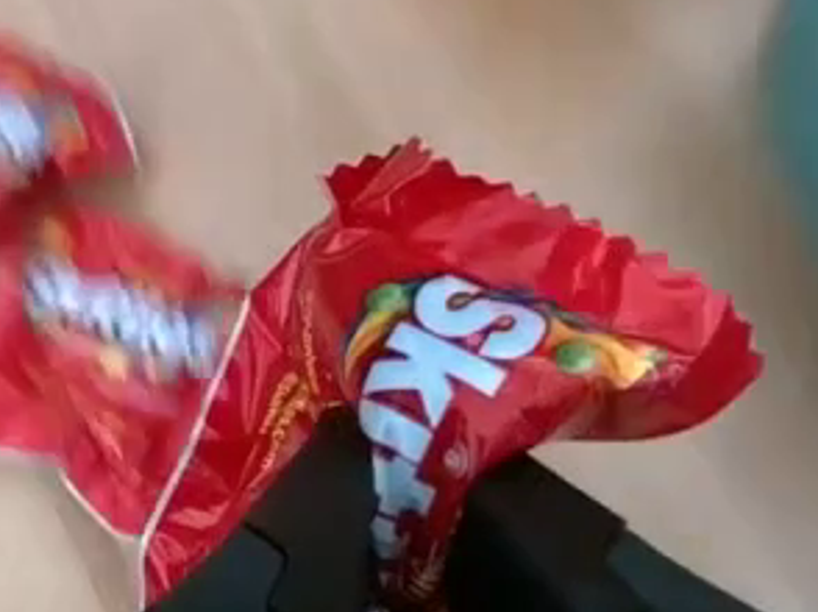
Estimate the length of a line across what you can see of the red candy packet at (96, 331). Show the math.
Actual span ~ 6.5 cm
Endpoints: (45, 458), (139, 229)
Span in pixels = sqrt((139 - 45)**2 + (458 - 229)**2) = 248 px
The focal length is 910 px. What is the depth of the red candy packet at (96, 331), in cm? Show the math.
Distance = focal length * actual span / span in pixels = 910 * 6.5 / 248 = 23.9 cm
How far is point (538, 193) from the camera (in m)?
0.24
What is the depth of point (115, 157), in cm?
24.7
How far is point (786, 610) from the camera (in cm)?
20.5
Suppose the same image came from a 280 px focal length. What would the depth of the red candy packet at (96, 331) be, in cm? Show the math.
Distance = focal length * actual span / span in pixels = 280 * 6.5 / 248 = 7.3 cm
